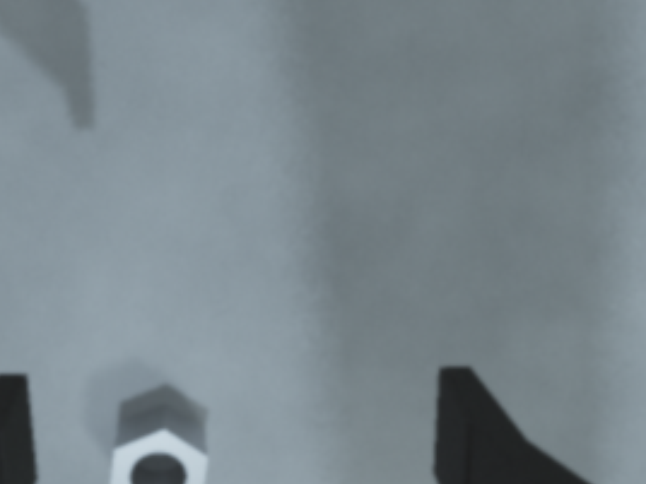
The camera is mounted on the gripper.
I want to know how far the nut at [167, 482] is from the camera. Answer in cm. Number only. 23.2
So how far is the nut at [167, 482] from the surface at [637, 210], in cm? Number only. 15.4
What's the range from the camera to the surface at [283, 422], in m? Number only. 0.239
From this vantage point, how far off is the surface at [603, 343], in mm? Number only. 249
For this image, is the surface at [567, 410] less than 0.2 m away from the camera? no
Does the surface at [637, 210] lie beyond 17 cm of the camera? yes
